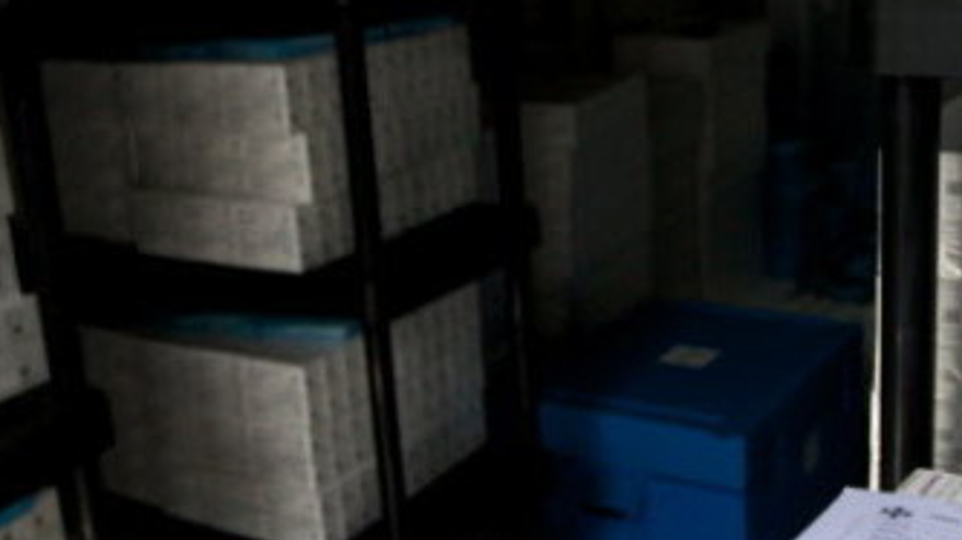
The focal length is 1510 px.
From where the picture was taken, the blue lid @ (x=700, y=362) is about 79.4in away.
